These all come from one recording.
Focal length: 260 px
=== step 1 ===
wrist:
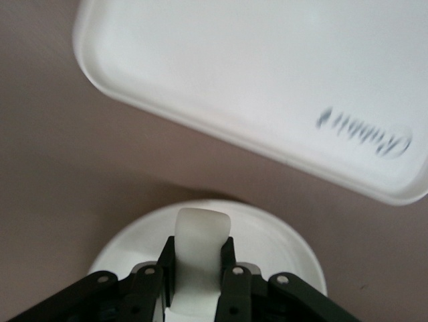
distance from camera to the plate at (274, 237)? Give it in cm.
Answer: around 21.6 centimetres
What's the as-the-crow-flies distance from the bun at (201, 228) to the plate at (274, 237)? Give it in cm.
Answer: around 10.3 centimetres
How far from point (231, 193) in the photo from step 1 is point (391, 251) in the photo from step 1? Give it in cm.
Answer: around 16.2 centimetres
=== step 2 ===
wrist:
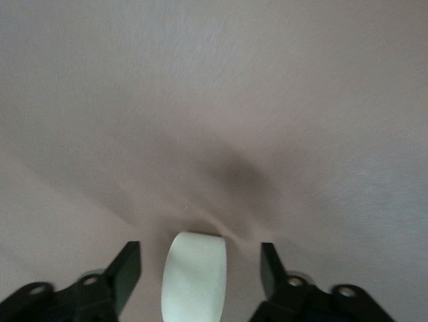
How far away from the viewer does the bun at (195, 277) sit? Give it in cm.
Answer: around 14.5 centimetres
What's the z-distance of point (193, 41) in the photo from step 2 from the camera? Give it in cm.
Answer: around 15.9 centimetres
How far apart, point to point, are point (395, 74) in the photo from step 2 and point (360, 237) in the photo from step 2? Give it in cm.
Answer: around 10.1 centimetres
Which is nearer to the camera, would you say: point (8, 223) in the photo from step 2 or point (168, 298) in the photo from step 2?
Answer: point (168, 298) in the photo from step 2
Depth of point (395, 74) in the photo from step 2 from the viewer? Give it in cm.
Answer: around 14.5 centimetres
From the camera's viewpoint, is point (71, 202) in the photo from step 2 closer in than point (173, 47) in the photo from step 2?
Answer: no
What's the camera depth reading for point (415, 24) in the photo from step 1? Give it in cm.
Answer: around 20.1 centimetres
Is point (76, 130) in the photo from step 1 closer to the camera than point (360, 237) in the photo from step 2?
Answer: no
